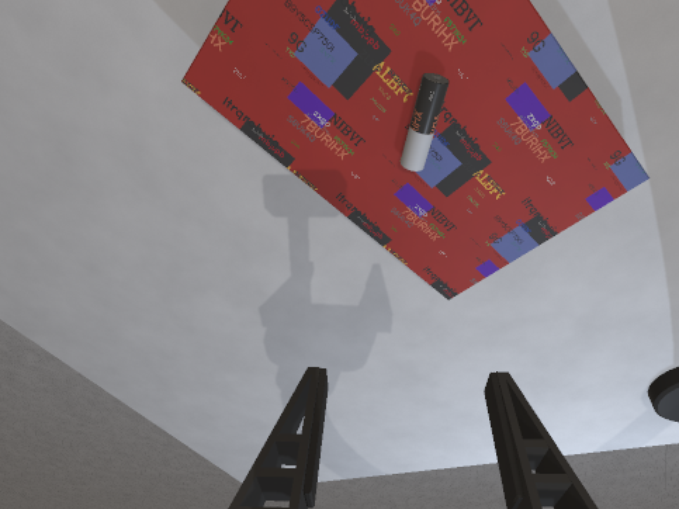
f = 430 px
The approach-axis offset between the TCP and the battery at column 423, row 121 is 155 millimetres.
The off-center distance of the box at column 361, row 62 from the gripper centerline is 19 millimetres left.
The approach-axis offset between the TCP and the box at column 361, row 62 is 172 millimetres.
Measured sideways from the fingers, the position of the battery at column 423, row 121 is 14 millimetres right.
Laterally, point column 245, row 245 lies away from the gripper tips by 129 millimetres left.
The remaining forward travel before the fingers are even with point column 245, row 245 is 227 millimetres.
